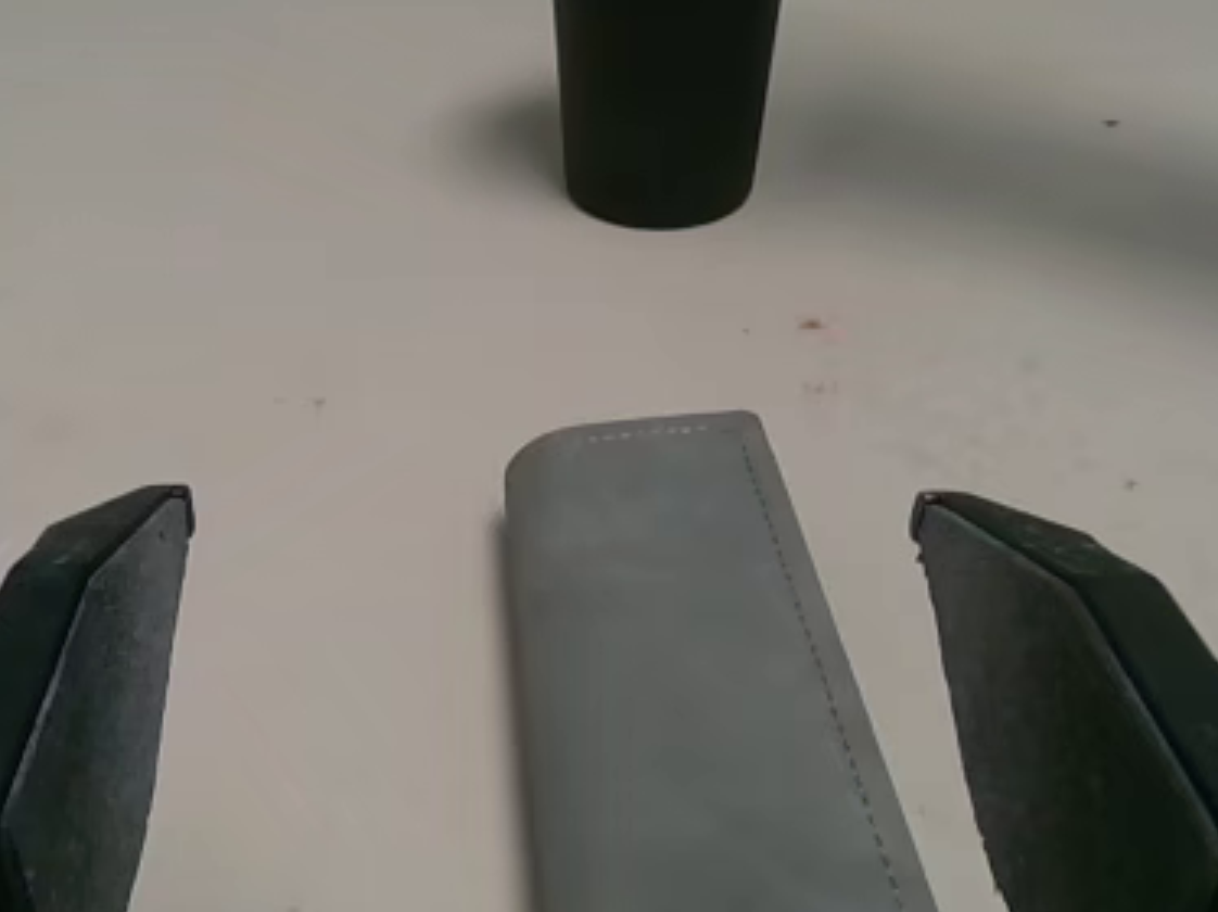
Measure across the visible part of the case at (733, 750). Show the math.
Actual span ≈ 5.8 cm
Edges: (518, 772), (875, 737)
Span in pixels = √((875 - 518)² + (772 - 737)²) = 359 px
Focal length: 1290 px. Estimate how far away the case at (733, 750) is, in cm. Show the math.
Distance = focal length × actual span / span in pixels = 1290 × 5.8 / 359 = 20.8 cm
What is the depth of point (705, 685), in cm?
21.3
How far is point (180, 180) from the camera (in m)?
0.446
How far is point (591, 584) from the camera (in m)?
0.234
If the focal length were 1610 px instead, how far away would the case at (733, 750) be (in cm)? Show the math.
Distance = focal length × actual span / span in pixels = 1610 × 5.8 / 359 = 26.0 cm
